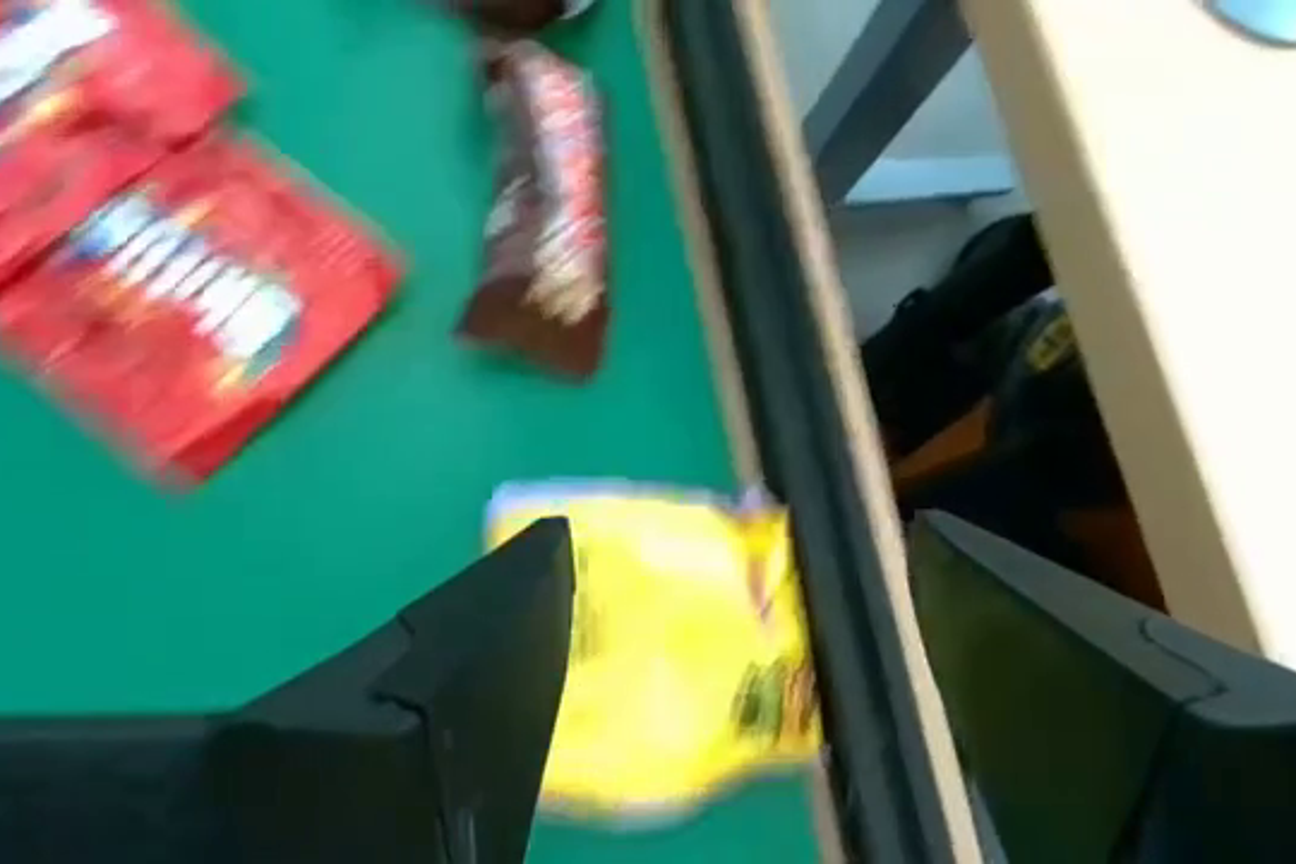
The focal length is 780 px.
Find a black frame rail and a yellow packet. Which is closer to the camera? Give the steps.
Black frame rail: at (774, 409), depth ≈ 20.7 cm
Yellow packet: at (654, 649), depth ≈ 17.8 cm
Compare the depths: 17.8 < 20.7
Closer: yellow packet
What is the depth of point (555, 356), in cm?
19.9
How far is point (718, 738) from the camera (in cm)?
17.8
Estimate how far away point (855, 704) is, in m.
0.19
